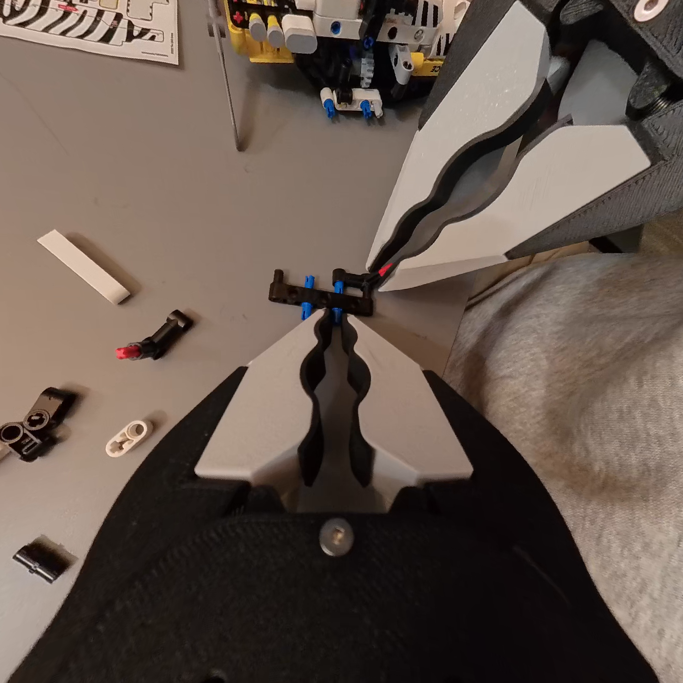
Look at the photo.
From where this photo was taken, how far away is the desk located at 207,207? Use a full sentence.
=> In this image, the depth of the desk located at 207,207 is roughly 14.9 centimetres.
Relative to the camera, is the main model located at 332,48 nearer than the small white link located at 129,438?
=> nope
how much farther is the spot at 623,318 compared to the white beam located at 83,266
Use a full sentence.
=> Depth-wise, the spot at 623,318 exceeds the white beam located at 83,266 by 3.2 centimetres.
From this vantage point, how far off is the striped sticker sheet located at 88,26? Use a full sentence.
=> The z-distance from the camera to the striped sticker sheet located at 88,26 is 15.1 centimetres.
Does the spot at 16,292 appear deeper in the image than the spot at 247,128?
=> nope
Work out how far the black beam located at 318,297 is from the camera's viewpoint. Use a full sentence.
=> The camera sees the black beam located at 318,297 at a depth of 14.9 centimetres.
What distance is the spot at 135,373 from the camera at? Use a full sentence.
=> The distance between the lens and the spot at 135,373 is 12.4 centimetres.
